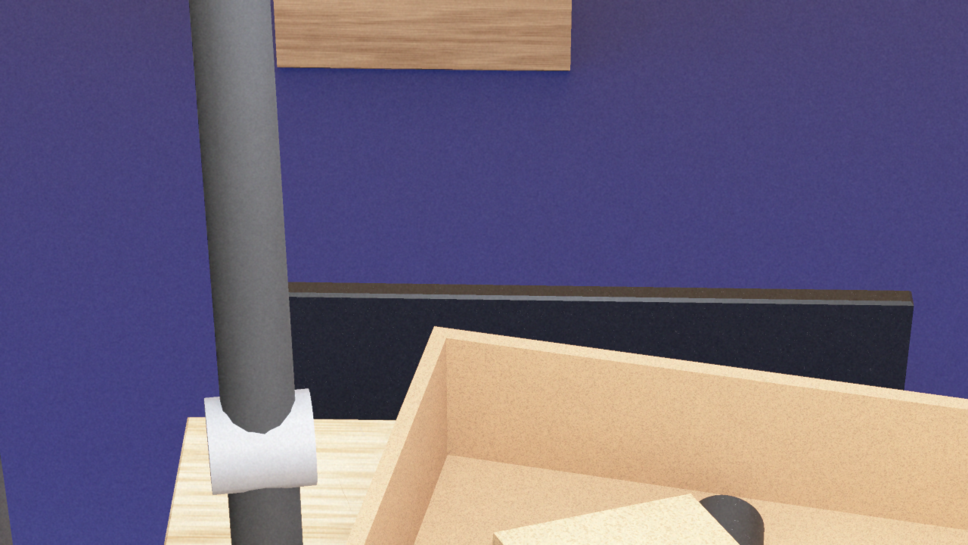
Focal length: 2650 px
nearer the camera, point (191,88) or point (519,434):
point (519,434)
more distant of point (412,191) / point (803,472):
point (412,191)
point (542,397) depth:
2.1m
